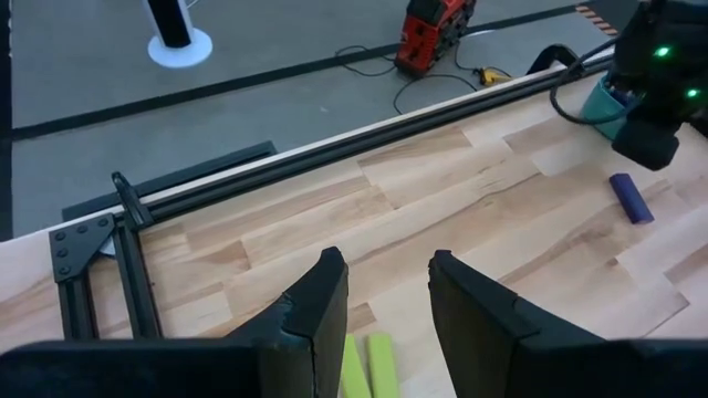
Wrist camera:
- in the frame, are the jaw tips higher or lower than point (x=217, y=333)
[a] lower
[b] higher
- b
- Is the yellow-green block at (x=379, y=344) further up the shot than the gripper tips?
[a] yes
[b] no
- b
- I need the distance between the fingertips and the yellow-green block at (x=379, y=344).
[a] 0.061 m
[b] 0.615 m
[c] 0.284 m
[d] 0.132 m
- c
